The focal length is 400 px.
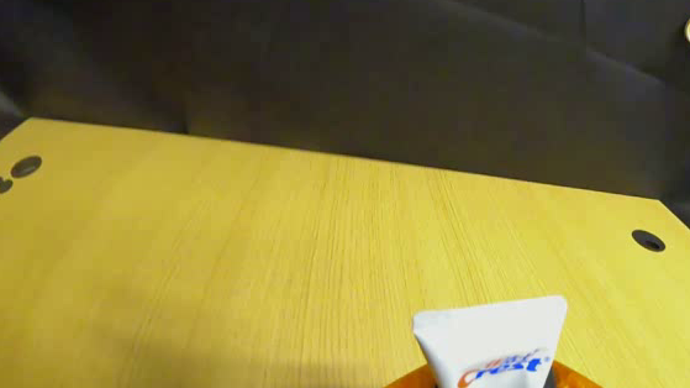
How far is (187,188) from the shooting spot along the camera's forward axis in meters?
0.407

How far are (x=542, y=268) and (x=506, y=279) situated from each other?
5.1 cm

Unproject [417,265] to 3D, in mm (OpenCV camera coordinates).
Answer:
(64, 73, 348)

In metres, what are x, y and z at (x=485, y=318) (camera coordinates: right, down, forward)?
(0.036, 0.039, 0.097)

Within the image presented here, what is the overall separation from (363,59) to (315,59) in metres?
0.052

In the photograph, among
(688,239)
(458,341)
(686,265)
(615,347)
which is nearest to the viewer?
(458,341)

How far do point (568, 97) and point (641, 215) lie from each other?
26.2cm

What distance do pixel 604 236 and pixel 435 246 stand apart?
234 mm

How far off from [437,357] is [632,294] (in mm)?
368

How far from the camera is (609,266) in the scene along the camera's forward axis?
365 mm

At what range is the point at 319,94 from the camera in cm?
43.2

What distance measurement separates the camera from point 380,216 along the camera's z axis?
0.403 metres

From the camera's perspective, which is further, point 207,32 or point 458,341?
point 207,32

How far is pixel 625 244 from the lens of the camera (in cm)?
40.2

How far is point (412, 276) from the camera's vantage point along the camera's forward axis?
13.19 inches

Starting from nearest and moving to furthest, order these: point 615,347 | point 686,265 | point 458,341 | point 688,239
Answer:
point 458,341 < point 615,347 < point 686,265 < point 688,239

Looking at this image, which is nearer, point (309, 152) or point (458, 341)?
point (458, 341)

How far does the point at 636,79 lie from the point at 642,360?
1.196 feet

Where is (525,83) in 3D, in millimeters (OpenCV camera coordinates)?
(192, -143, 390)

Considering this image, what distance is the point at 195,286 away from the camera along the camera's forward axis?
297mm

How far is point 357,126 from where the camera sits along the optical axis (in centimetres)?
46.1

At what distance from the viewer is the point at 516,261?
364 millimetres
